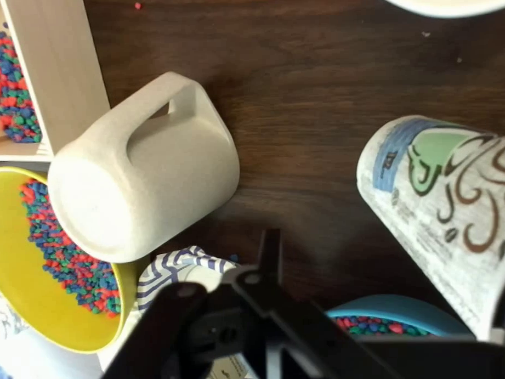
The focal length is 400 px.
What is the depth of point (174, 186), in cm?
24.7
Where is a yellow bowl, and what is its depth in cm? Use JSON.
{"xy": [1, 233], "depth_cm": 38.3}
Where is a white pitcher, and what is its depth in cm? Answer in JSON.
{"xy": [183, 157], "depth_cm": 25.8}
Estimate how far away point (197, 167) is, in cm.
26.7
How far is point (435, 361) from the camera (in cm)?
8.9
